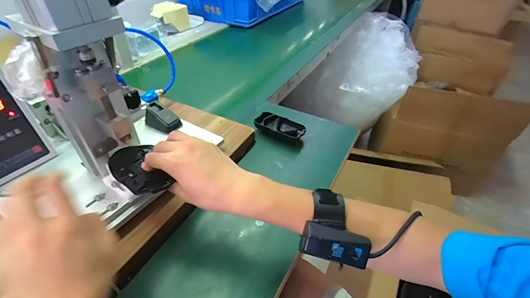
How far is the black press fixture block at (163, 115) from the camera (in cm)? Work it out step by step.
Opposite edges: (147, 105), (178, 128)
True size: about 7.6 cm
Size in the image = sqrt((178 - 147)^2 + (128 - 105)^2) = 39 px
Focal length: about 270 px
Depth = focal length * true size / size in the image = 270 * 7.6 / 39 = 52.6 cm
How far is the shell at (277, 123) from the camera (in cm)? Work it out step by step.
Opposite edges: (255, 118), (304, 134)
True size: about 11.2 cm
Size in the image = sqrt((304 - 255)^2 + (134 - 118)^2) = 52 px
Depth = focal length * true size / size in the image = 270 * 11.2 / 52 = 58.2 cm
